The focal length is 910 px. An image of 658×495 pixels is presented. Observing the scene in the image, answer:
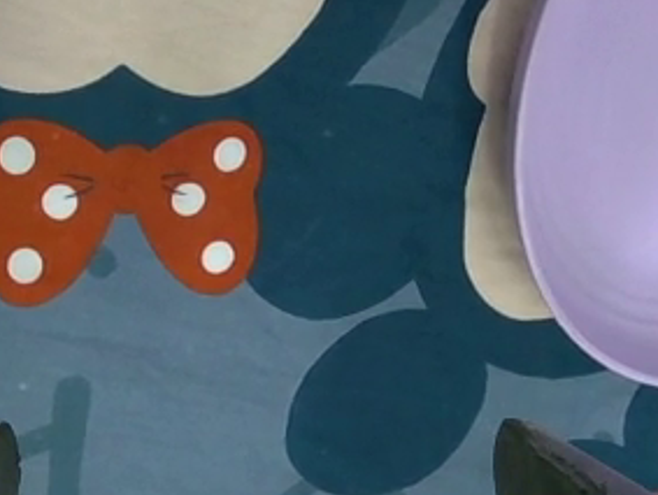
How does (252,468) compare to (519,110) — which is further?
(252,468)

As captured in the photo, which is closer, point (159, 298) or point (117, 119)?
point (117, 119)

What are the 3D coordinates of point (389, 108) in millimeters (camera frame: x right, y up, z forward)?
(16, 38, 259)

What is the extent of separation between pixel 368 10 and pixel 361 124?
0.030 meters

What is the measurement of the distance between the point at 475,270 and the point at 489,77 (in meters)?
0.061

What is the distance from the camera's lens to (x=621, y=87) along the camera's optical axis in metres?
0.279

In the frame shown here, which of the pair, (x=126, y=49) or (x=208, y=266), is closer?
(x=126, y=49)

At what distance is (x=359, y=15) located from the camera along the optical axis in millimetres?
246

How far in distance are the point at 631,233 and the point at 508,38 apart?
0.082m

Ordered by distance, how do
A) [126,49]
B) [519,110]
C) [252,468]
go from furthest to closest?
[252,468] > [519,110] > [126,49]

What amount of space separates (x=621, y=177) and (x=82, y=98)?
0.167m

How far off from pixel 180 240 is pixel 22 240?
43 mm

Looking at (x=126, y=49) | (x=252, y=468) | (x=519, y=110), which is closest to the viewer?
(x=126, y=49)

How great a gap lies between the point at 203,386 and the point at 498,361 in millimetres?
102

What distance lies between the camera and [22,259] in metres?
0.237

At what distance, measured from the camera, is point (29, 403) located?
253 mm

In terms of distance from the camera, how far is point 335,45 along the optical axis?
0.246 meters

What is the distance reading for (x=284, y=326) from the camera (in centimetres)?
27.4

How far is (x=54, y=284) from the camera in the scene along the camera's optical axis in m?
0.243

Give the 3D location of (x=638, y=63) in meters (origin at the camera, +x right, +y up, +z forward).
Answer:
(0.089, 0.053, 0.279)

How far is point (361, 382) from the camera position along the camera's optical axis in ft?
0.959

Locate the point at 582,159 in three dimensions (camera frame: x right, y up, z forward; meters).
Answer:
(0.075, 0.026, 0.284)

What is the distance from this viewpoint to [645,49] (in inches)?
10.92
